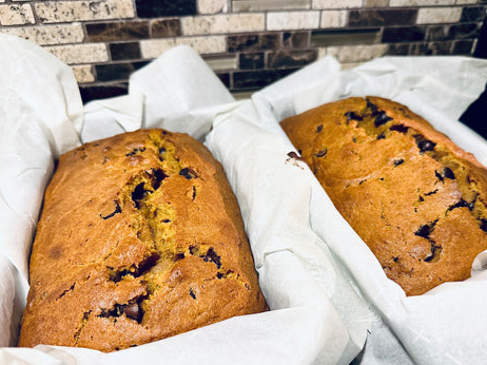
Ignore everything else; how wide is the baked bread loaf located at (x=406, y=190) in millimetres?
108 millimeters

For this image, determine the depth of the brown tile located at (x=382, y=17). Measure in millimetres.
567 millimeters

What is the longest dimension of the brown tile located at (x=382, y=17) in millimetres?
74 millimeters

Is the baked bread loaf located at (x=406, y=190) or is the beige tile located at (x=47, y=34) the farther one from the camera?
the beige tile

